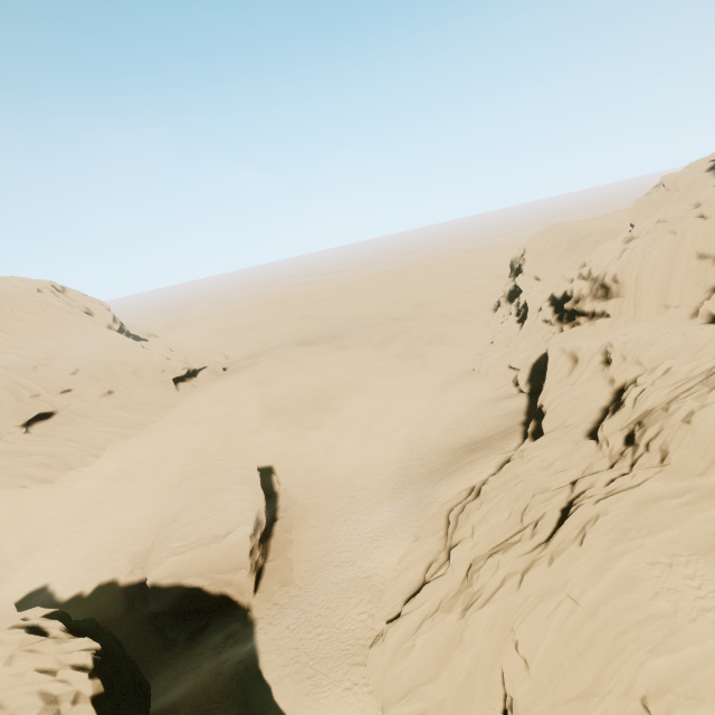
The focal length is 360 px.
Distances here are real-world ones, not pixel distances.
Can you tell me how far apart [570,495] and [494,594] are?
5.95 m

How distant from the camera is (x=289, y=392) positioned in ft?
142

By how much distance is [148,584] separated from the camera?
23.5 meters

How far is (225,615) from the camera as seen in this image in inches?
924

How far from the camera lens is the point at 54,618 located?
15562mm

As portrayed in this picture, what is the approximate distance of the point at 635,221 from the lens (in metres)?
39.9

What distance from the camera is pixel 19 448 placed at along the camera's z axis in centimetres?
3553

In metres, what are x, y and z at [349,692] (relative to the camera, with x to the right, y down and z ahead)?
(-0.42, 16.66, 17.80)

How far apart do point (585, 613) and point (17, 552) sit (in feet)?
135

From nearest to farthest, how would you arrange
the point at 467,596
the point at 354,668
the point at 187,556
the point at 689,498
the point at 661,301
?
1. the point at 689,498
2. the point at 467,596
3. the point at 354,668
4. the point at 187,556
5. the point at 661,301

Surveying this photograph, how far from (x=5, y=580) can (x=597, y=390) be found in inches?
1851

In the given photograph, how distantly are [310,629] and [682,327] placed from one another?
31.5 m

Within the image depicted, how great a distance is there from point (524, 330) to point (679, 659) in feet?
128

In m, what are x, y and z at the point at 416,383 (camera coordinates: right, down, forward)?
(7.44, 3.33, 45.38)

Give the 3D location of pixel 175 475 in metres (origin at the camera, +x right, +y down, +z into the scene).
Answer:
(-17.19, 11.16, 33.84)

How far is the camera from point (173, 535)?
82.8ft

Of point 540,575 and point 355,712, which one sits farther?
point 355,712

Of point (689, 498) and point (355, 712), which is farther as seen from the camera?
point (355, 712)

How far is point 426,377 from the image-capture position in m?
46.9

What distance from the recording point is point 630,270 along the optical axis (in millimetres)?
30094

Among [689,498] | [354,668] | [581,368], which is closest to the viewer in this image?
[689,498]

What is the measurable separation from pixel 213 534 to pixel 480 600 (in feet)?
58.6

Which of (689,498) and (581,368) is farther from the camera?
(581,368)
